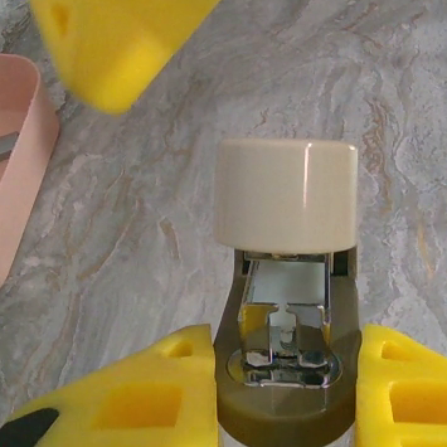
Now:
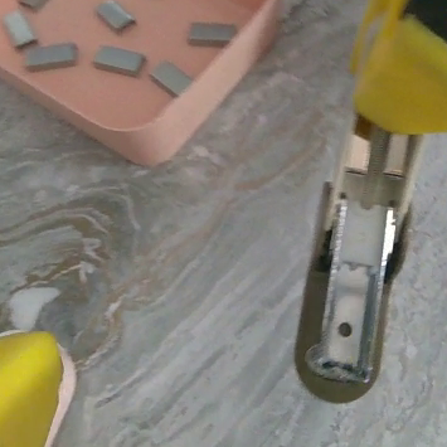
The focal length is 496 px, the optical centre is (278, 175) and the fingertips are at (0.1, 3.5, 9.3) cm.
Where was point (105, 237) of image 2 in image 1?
out of view
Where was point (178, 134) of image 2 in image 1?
[0, 257]
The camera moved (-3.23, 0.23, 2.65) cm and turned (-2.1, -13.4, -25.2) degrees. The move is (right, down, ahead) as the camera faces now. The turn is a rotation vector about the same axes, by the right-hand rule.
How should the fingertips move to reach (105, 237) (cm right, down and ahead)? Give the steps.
In image 1: out of view, so can't triangulate
Depth ≈ 23.0 cm
Right of the camera = (x - centre x) × depth / focal length = (105 - 278) × 23.0 / 496 = -8.0 cm
Down from the camera = (y - centre y) × depth / focal length = (237 - 175) × 23.0 / 496 = 2.9 cm
Offset = (right, down, depth) - fingertips = (-8.0, 2.9, 23.0) - (0.1, 3.5, 9.3) = (-8.1, -0.6, 13.7) cm
Between the fingers? no
